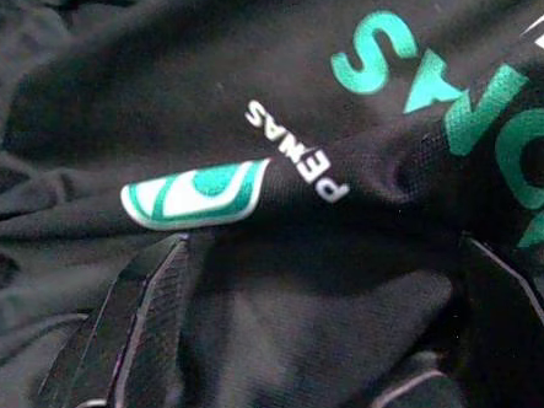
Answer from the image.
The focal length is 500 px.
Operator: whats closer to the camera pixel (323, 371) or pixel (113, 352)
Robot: pixel (113, 352)
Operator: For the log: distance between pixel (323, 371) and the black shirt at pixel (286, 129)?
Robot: 0.061 meters
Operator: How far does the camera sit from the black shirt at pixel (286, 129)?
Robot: 0.130 meters
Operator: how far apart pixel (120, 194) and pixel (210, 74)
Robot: 0.041 meters
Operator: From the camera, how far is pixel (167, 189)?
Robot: 0.128 meters
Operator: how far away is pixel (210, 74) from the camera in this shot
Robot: 0.135 meters
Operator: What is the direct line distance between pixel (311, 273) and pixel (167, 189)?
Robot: 0.043 meters
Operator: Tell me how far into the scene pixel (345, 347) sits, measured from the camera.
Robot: 0.113 meters
